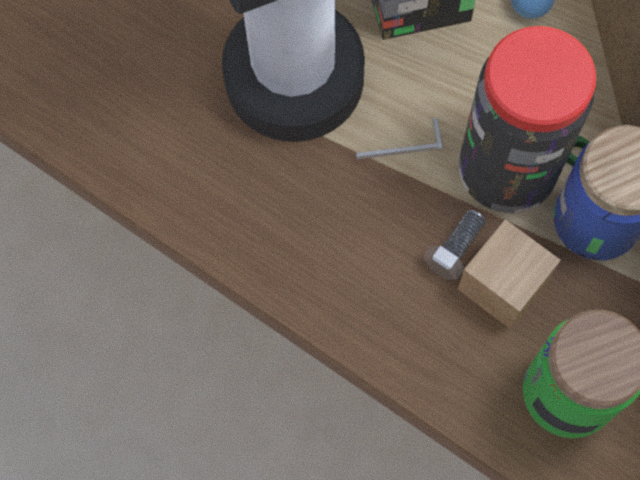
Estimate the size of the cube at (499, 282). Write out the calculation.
Physical span ≈ 5.8 cm
Opposite edges: (482, 306), (532, 240)
Span in the image = √((532 − 482)² + (306 − 240)²) = 83 px
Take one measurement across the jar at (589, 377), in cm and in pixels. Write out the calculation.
Physical span ≈ 6.1 cm
Opposite edges: (549, 337), (622, 410)
Span in the image = √((622 − 549)² + (410 − 337)²) = 103 px
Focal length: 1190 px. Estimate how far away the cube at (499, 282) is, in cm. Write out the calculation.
Depth = focal length × physical span / span in the image = 1190 × 5.8 / 83 = 83.2 cm
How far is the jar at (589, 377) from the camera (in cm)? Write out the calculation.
Depth = focal length × physical span / span in the image = 1190 × 6.1 / 103 = 70.5 cm
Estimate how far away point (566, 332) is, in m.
0.708
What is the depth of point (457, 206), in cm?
84.8
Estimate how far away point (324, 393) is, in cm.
147.8
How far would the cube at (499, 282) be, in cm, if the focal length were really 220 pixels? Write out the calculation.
Depth = focal length × physical span / span in the image = 220 × 5.8 / 83 = 15.4 cm
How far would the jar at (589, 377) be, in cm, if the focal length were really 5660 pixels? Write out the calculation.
Depth = focal length × physical span / span in the image = 5660 × 6.1 / 103 = 335.2 cm
